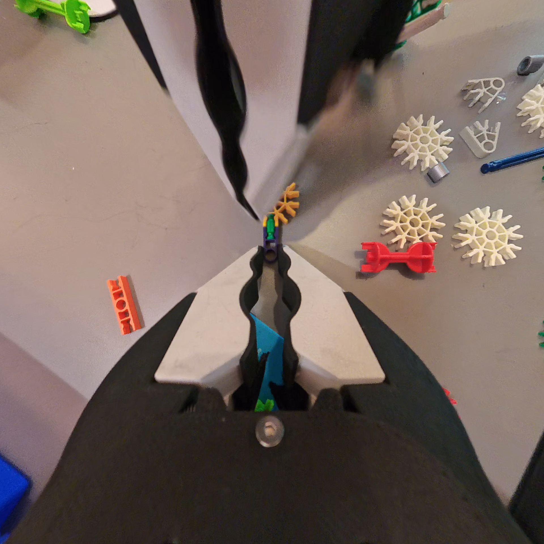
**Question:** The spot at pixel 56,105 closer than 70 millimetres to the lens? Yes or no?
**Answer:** no

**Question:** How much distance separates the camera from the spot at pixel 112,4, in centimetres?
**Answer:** That's 18.1 centimetres.

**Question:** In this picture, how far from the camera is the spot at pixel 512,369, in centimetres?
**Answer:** The spot at pixel 512,369 sits about 13.7 centimetres away.

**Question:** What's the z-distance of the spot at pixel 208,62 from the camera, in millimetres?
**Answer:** Somewhere near 76 millimetres.

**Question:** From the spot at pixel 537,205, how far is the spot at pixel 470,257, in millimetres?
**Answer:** My estimate is 57 millimetres.

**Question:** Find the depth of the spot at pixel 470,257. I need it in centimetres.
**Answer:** 14.7 centimetres or so.

